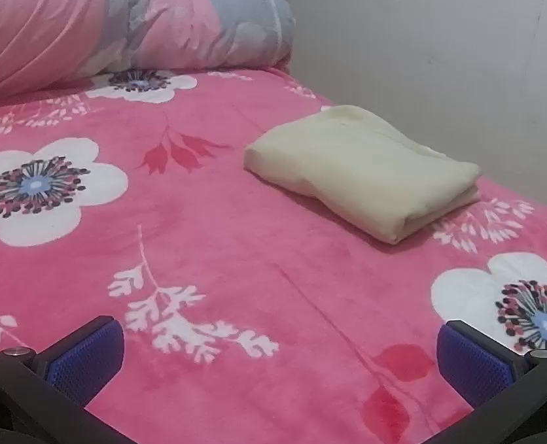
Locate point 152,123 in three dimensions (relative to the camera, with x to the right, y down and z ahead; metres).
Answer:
(-0.194, -0.158, 0.759)

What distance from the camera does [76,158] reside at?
628mm

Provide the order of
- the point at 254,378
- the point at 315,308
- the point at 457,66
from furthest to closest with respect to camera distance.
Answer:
the point at 457,66 → the point at 315,308 → the point at 254,378

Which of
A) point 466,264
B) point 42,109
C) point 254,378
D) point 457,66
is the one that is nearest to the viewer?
point 254,378

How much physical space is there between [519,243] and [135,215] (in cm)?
46.1

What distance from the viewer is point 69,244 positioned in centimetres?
47.2

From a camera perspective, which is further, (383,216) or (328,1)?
(328,1)

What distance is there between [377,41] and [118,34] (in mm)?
1137

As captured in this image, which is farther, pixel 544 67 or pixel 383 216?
pixel 544 67

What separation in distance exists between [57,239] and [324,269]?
0.905 ft

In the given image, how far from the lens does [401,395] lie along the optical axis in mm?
337

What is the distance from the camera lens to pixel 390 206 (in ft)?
1.68

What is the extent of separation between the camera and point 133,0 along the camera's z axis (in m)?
0.85

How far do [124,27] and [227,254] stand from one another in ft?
1.94

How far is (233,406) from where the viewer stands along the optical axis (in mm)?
323

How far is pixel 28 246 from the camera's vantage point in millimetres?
459

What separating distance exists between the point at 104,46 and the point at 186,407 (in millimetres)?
732

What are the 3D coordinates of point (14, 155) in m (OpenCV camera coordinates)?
(-0.362, -0.091, 0.611)

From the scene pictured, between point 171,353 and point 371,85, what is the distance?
63.45 inches

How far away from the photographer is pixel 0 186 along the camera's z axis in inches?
21.38

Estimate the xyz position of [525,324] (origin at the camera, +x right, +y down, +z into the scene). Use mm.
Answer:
(241, 100, 418)

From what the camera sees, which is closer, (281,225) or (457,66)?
(281,225)

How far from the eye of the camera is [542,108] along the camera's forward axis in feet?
4.05
